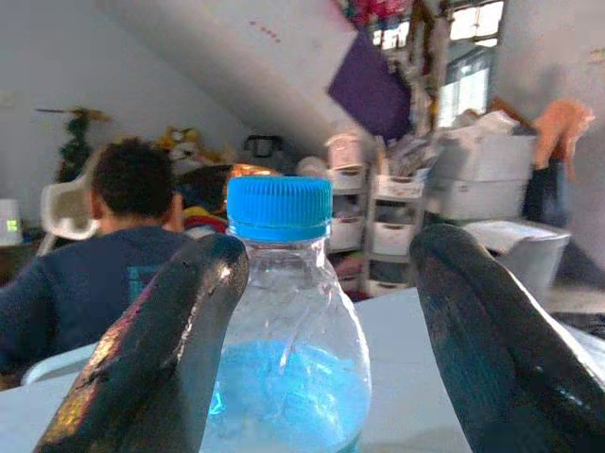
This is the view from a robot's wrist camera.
**Tell me the distance from the viewpoint to the surface at (473,436). Use millimetres. No need to be exact. Write numbers in words.**
Seventy millimetres

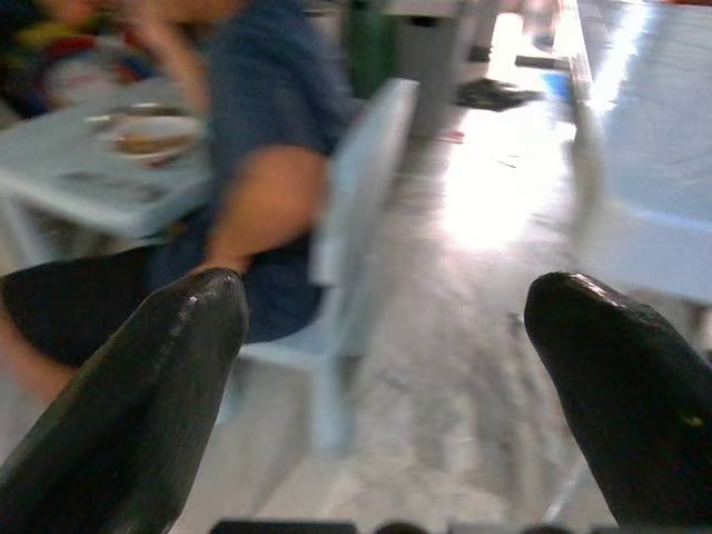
**Tell me the distance from the viewpoint to the surface at (665,224). Use millimetres. No need to be exact. Write numbers in words.**
Two hundred thirty millimetres

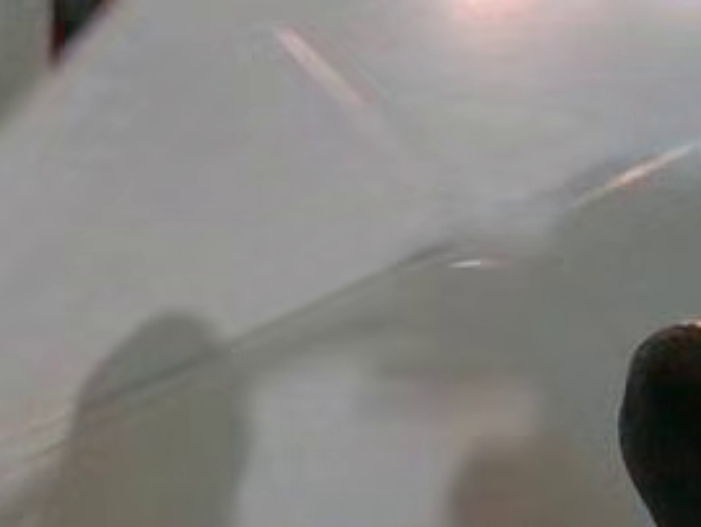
**Tell me the distance from the viewpoint to the surface at (528,279). Use millimetres. No need to be exact. Write numbers in words.**
One hundred seventy-four millimetres

